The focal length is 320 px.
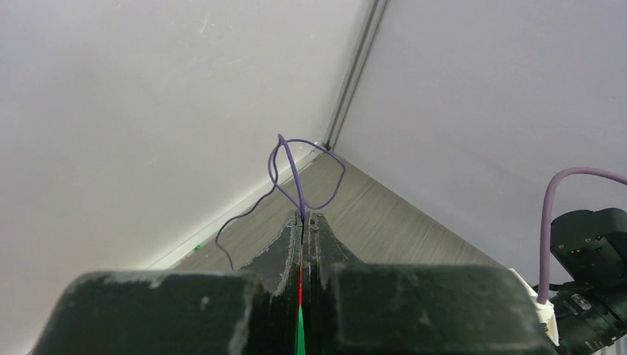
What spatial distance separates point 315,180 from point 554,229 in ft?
1.683

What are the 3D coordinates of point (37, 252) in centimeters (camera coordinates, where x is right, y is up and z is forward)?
(-31.0, -8.3, 35.5)

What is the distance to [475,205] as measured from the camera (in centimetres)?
75.1

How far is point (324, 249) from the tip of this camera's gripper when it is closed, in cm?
5.5

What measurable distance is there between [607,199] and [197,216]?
2.504 feet

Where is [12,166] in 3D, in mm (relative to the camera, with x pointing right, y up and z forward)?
(-272, 11, 286)

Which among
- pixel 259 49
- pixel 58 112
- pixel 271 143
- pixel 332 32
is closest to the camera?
pixel 58 112

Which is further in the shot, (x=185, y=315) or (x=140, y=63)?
(x=140, y=63)

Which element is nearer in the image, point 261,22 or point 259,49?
point 261,22

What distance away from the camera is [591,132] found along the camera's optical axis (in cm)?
56.0

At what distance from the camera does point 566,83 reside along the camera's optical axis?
0.549 m

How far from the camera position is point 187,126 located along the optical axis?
436mm

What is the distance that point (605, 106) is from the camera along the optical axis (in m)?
0.532

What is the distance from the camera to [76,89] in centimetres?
29.3

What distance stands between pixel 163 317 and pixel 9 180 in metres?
0.371

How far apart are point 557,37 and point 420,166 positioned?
1.186ft

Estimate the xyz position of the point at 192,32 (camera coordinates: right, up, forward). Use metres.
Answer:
(-0.136, 0.164, 0.357)

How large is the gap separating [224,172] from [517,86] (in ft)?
1.858

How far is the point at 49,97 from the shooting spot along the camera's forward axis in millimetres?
279

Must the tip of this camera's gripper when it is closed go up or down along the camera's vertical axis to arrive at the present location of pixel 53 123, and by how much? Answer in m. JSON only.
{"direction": "up", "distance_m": 0.069}

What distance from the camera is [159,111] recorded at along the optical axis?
1.254 ft

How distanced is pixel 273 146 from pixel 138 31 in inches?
15.24

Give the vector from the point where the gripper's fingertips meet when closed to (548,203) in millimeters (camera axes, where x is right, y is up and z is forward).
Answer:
(225, -5, 149)

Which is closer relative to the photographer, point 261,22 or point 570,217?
point 570,217

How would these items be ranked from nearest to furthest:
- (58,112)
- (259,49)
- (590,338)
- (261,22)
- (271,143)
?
(58,112) → (590,338) → (261,22) → (259,49) → (271,143)

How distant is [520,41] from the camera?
558mm

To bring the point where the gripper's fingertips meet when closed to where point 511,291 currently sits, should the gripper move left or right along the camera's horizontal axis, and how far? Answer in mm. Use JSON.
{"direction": "right", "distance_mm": 24}
